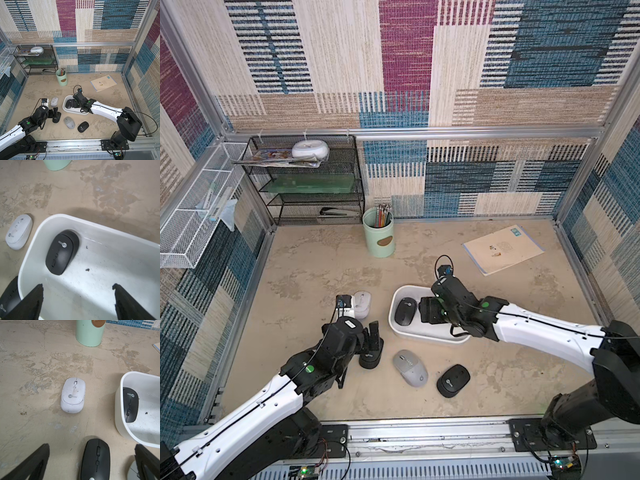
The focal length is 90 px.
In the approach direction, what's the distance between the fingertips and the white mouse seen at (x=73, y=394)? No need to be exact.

approximately 5 inches

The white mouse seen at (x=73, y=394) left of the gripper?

yes

